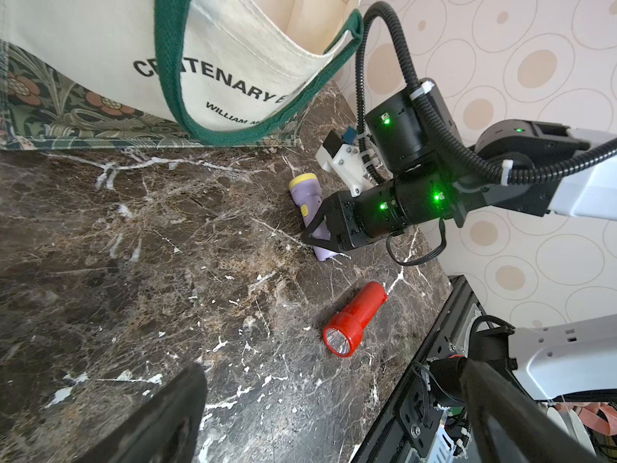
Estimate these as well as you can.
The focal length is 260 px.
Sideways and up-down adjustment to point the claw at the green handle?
left 9.7 centimetres; up 11.6 centimetres
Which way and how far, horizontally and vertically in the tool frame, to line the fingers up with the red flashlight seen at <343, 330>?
right 1.2 centimetres; down 15.3 centimetres
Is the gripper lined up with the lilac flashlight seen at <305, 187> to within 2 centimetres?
no
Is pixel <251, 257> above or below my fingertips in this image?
above
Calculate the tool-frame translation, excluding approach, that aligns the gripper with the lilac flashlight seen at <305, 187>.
left 4.2 centimetres; down 3.0 centimetres
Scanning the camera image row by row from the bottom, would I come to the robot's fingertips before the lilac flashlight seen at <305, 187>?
yes
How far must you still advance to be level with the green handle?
12.0 centimetres
